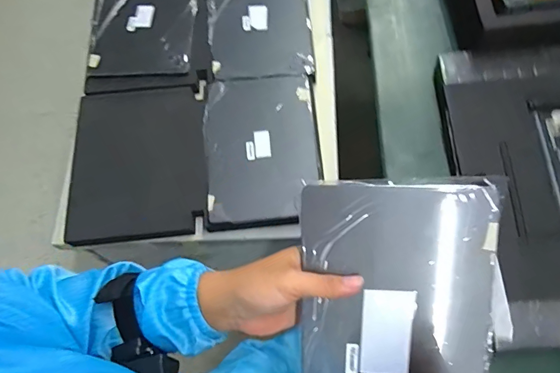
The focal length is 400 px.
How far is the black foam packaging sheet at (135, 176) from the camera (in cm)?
63.5
